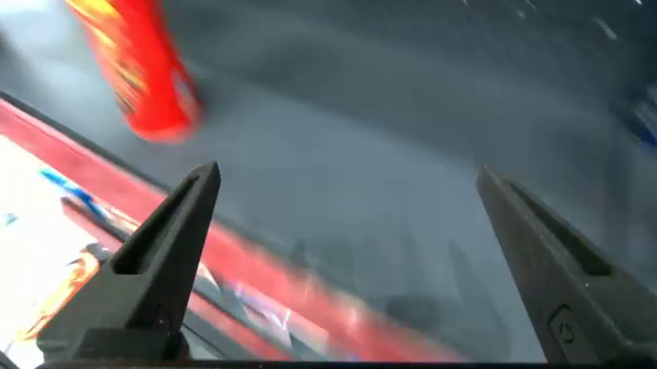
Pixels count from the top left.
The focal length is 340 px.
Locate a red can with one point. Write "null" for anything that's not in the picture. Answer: (143, 72)
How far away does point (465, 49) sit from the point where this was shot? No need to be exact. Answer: 390 mm, roughly.
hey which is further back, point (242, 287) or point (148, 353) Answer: Point (242, 287), I'd say.
